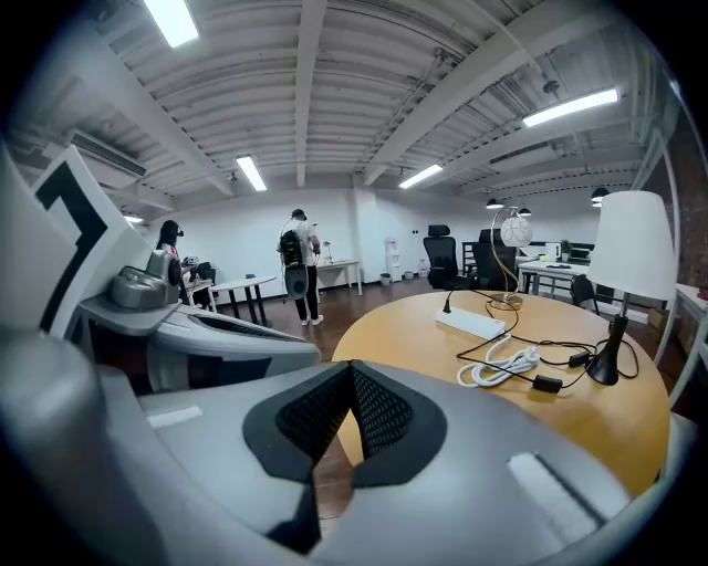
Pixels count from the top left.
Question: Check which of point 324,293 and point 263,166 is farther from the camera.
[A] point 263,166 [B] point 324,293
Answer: [B]

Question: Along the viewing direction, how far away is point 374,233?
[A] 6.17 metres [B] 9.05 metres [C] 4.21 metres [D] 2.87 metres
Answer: [C]

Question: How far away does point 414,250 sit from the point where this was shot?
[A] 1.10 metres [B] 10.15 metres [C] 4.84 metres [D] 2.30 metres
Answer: [C]

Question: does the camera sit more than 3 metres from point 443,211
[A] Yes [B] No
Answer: [A]

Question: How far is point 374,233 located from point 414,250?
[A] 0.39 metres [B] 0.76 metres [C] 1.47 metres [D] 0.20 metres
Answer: [C]

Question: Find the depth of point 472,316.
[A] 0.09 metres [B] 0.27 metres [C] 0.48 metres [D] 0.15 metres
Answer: [C]

